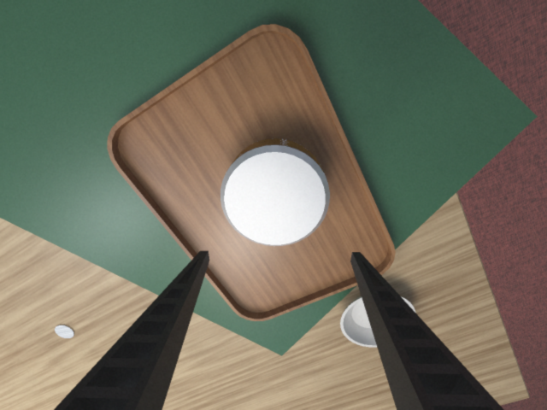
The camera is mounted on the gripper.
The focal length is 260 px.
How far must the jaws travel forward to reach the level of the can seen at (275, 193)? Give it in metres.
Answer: Approx. 0.064 m.
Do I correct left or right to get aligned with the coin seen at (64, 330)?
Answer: The coin seen at (64, 330)? left.
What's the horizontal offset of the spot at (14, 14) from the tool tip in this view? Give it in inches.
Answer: My estimate is 7.5 in left.
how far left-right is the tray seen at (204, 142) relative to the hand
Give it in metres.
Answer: 0.063 m left.
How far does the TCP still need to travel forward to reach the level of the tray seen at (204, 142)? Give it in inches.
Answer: Close to 4.0 in.
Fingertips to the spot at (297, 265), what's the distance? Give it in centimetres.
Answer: The spot at (297, 265) is 12.9 cm away.
